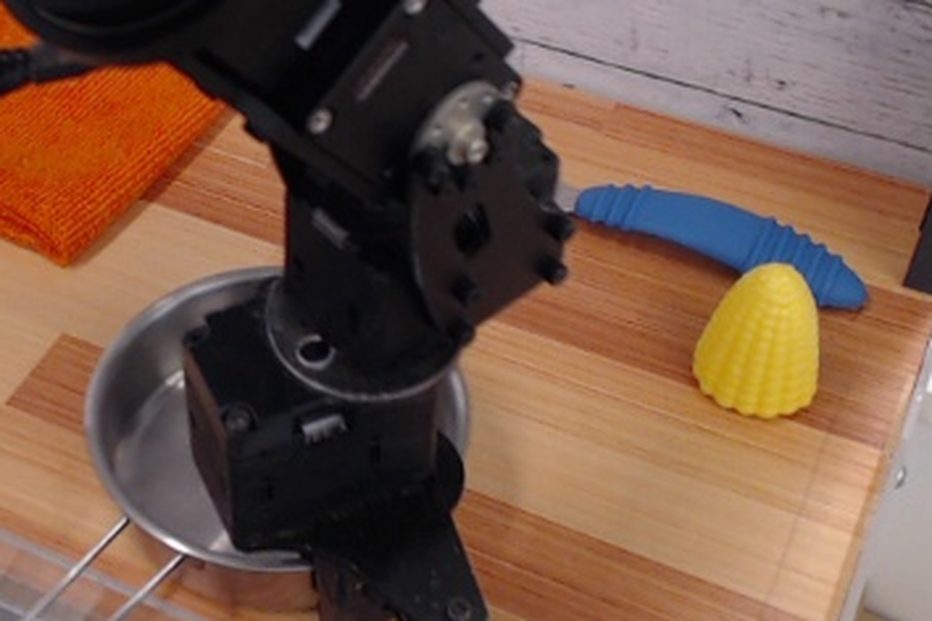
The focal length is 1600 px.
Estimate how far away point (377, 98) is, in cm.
23.6
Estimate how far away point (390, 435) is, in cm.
32.5
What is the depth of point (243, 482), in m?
0.32
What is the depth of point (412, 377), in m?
0.30
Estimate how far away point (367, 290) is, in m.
0.29
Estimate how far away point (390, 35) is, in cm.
22.9
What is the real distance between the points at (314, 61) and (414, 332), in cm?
8.4
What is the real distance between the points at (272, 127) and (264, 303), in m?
0.10
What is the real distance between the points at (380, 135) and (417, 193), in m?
0.02
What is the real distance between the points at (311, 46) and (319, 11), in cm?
0.9
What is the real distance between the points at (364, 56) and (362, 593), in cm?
16.1
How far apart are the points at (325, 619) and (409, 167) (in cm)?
16.1
